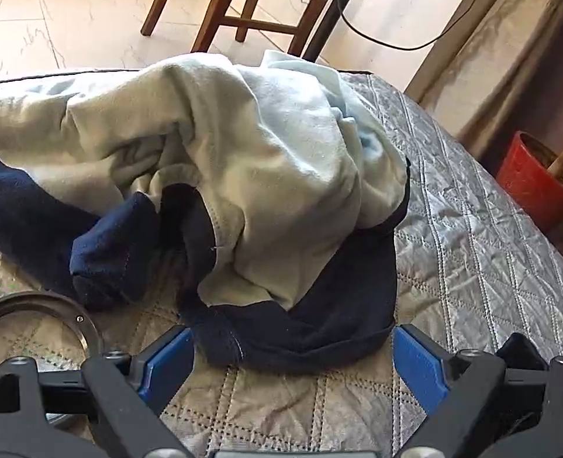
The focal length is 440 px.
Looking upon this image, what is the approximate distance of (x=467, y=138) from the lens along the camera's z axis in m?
0.93

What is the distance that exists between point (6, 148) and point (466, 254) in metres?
0.33

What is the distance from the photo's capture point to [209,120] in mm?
184

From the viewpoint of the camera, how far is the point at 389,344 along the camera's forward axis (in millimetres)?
237

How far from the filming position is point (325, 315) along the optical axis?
225 mm

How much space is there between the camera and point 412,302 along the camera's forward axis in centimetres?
27.1

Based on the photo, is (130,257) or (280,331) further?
(280,331)

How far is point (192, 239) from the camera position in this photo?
186mm

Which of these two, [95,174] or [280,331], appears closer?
[95,174]

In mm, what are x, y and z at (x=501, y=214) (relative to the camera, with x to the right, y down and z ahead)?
(233, -15, 419)

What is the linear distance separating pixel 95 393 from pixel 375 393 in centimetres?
16.5

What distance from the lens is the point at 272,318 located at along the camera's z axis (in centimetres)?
20.4

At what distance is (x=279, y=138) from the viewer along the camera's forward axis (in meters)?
0.20

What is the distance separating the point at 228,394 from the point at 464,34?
37.80 inches

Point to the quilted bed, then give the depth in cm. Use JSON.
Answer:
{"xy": [473, 255], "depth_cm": 34.3}

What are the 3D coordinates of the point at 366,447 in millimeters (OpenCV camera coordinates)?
(40, 103, 184)

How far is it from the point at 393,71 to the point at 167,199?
0.89m

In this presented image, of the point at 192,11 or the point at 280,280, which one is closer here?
the point at 280,280

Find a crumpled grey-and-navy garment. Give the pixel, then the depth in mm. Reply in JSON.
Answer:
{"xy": [181, 180], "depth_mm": 204}
